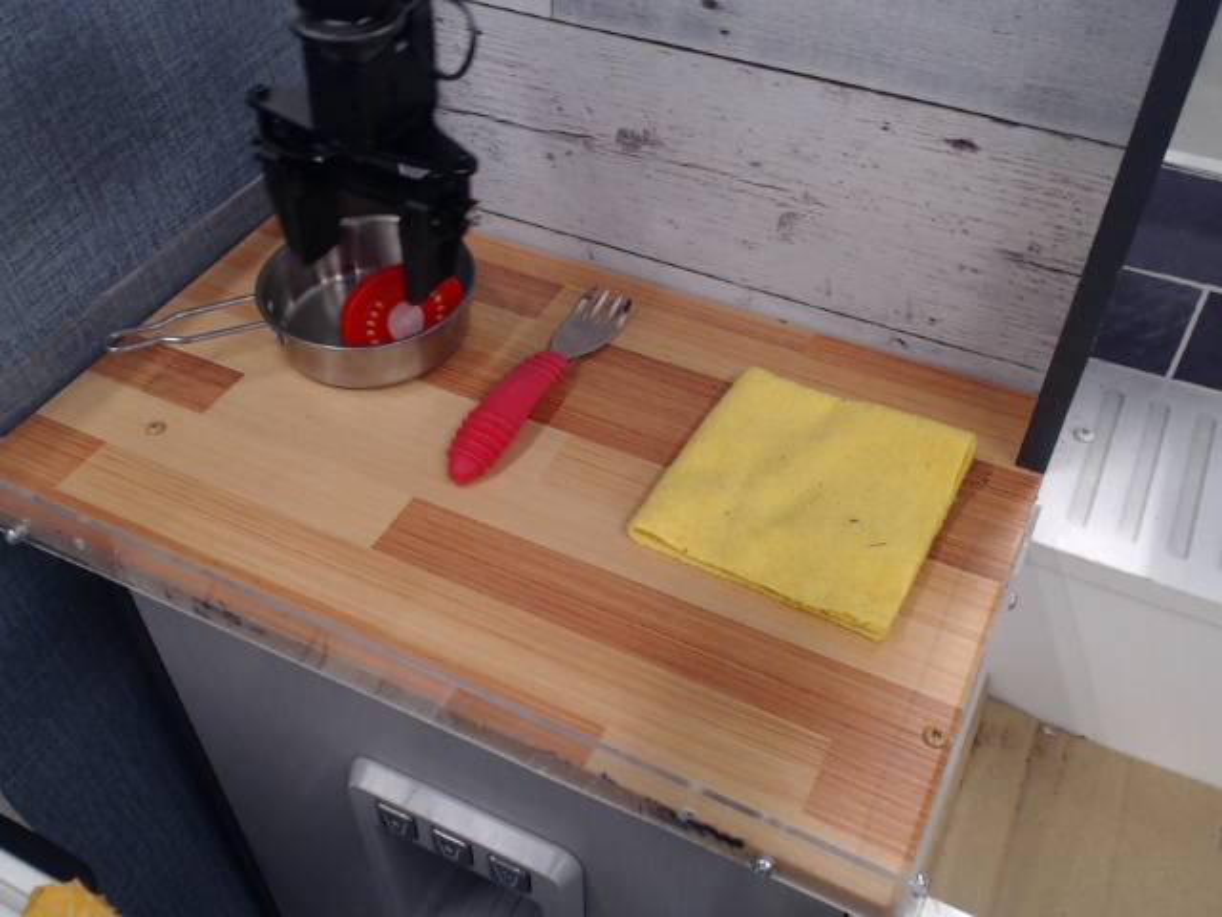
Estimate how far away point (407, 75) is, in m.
0.434
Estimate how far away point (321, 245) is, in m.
0.495
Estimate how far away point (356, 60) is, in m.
0.407
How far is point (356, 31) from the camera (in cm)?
40.1
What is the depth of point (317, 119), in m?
0.434
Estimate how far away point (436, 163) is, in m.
0.429
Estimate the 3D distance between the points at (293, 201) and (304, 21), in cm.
8.2
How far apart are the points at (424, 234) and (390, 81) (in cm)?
5.6
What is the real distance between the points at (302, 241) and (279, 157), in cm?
3.9
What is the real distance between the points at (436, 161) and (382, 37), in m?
0.048
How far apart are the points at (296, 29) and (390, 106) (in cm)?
4.4
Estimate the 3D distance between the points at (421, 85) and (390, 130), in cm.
2.3
